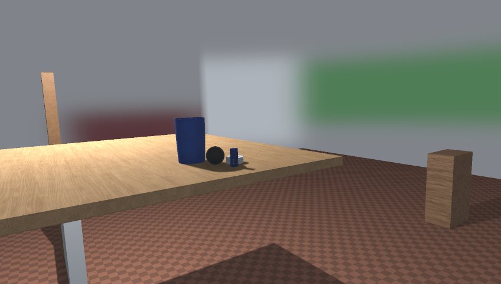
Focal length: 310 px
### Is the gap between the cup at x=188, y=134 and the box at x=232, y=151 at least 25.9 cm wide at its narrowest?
No

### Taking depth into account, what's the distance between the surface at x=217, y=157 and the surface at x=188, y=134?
12.1 cm

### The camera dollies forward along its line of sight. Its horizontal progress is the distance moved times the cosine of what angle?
8 deg

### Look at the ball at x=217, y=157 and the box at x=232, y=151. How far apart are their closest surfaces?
3.1 cm

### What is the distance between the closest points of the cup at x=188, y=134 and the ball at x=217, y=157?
3.4 cm

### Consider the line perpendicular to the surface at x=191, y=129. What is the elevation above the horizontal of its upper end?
1 deg

